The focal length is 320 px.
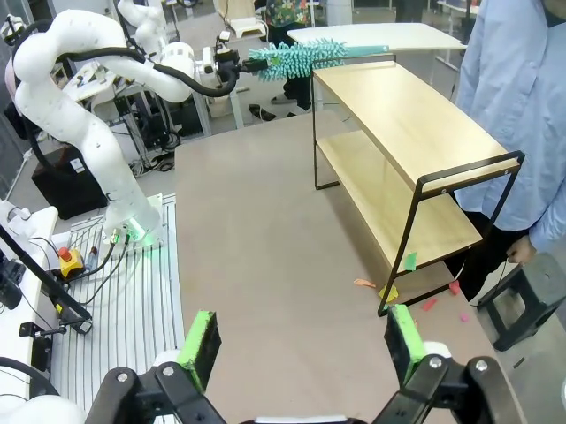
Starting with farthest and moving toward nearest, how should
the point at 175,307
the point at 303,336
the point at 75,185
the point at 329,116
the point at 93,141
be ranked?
the point at 75,185 → the point at 329,116 → the point at 175,307 → the point at 93,141 → the point at 303,336

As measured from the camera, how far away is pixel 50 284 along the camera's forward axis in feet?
1.870

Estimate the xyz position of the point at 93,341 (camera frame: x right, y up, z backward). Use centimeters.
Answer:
(-54.4, -35.3, -75.4)

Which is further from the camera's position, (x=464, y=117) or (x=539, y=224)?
(x=539, y=224)

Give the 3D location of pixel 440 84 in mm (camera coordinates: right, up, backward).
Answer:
(1860, 1579, -3189)

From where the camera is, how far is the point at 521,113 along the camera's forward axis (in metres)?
0.515

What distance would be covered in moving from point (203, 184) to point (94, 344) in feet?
1.912

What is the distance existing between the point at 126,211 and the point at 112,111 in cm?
176.8

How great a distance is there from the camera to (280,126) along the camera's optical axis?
43.14 inches

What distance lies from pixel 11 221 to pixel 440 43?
8.315ft

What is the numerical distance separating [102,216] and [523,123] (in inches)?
53.00

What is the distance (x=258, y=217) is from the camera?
32.26 inches

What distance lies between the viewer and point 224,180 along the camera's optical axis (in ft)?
3.060

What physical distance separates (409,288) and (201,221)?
1.792 ft

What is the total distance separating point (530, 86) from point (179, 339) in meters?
1.012

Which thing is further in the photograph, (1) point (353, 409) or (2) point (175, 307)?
(2) point (175, 307)

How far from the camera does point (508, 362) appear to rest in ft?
3.683

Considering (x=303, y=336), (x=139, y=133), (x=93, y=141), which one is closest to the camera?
(x=303, y=336)

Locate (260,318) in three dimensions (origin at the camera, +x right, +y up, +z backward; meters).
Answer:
(-0.046, -0.206, -0.633)

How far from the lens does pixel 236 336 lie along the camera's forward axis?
2.001ft

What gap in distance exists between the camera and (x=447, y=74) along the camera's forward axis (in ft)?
11.057

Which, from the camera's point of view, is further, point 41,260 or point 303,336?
point 41,260

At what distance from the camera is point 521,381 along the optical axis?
1.046m
